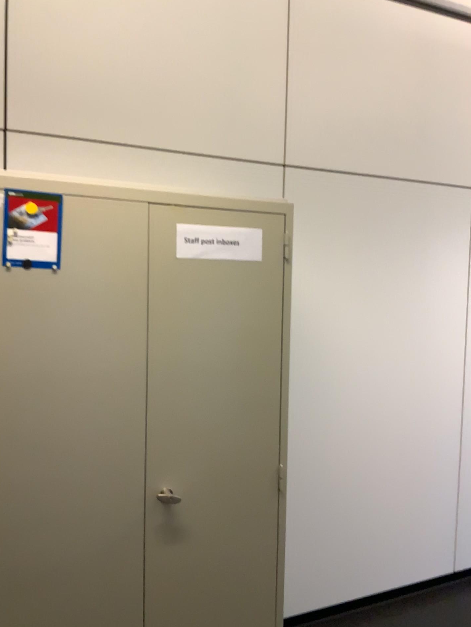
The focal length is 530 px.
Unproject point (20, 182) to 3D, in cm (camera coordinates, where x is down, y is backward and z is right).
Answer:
(-36, -146, -59)

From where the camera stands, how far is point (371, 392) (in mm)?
2623

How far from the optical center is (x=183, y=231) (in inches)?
64.6

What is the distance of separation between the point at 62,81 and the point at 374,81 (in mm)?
1430

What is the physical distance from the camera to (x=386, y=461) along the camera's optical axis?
8.82ft

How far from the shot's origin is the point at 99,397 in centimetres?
156

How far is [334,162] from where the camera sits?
96.2 inches

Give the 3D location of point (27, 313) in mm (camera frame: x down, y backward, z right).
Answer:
(0, -1466, -573)

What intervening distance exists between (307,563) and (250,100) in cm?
212

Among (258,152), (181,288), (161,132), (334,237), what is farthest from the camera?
(334,237)

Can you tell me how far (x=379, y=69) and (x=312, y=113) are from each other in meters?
0.45

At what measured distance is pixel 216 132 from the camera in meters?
2.20

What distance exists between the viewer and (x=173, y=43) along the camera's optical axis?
209 cm

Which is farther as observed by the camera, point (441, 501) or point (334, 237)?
point (441, 501)

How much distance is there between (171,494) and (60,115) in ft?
4.58

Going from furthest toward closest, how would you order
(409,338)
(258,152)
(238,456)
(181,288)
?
1. (409,338)
2. (258,152)
3. (238,456)
4. (181,288)

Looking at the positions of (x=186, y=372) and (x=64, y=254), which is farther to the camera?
(x=186, y=372)

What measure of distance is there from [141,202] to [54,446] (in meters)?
0.76

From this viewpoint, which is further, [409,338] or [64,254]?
[409,338]

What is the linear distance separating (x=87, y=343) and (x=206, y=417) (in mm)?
452

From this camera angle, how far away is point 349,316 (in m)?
2.54

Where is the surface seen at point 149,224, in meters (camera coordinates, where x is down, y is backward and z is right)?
(-0.27, -1.60, -0.26)

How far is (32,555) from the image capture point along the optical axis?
152cm
